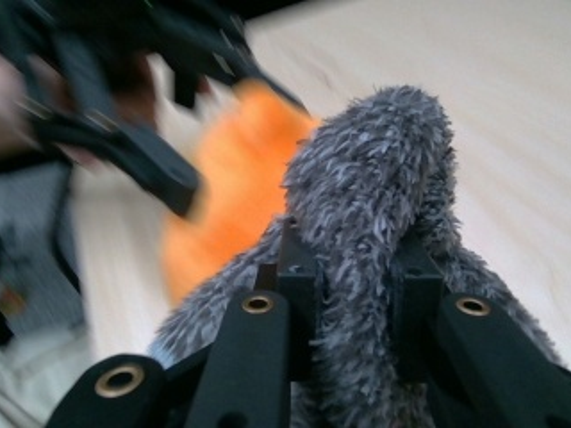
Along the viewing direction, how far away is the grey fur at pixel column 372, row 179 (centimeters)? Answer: 7.9 cm
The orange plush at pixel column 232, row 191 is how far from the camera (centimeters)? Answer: 12.5 cm
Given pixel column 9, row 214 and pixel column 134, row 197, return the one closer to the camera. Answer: Pixel column 134, row 197
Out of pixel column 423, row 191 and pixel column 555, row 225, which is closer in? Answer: Pixel column 423, row 191
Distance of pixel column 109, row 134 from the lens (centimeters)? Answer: 14.2 cm
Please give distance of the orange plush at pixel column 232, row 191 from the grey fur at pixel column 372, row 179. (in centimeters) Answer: 5.7 cm
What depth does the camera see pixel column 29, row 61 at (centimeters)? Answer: 15.2 cm
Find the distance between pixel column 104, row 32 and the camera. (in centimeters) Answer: 17.5 cm
